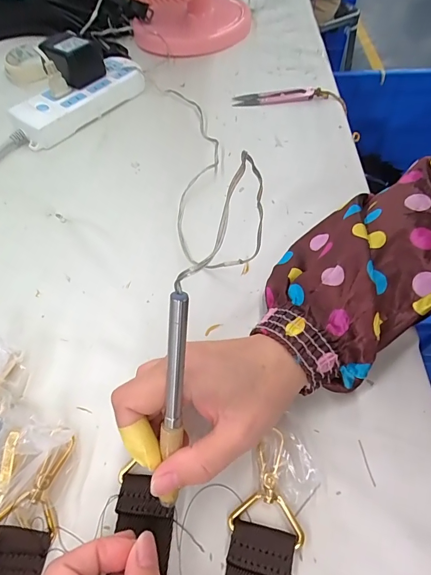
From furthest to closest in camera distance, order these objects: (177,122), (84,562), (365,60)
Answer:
(365,60)
(177,122)
(84,562)

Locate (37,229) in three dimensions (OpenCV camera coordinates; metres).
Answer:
(-0.182, -0.060, 0.375)

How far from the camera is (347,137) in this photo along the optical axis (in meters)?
0.427

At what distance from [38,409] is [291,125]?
39.6cm

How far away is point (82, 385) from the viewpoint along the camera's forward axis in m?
0.278

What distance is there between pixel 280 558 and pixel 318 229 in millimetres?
229

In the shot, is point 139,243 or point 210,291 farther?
point 139,243

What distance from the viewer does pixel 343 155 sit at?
40.9cm

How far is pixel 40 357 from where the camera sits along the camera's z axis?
290 millimetres

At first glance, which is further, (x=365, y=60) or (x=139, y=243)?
(x=365, y=60)

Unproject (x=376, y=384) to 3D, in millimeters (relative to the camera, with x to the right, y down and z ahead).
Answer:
(113, 68, 261)

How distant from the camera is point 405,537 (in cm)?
21.4

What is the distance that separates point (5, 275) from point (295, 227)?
0.909ft

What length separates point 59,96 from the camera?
46.8 centimetres

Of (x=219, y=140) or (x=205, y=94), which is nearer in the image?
(x=219, y=140)

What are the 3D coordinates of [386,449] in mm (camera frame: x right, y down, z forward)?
(110, 104, 241)

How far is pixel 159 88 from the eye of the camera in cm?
51.0

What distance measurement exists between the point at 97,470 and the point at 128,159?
0.331 m

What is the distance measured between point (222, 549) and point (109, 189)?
34.7 cm

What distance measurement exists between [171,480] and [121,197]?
0.298 m

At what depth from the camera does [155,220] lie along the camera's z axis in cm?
37.3

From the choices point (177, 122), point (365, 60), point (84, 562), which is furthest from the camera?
point (365, 60)

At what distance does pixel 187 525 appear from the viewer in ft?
0.739
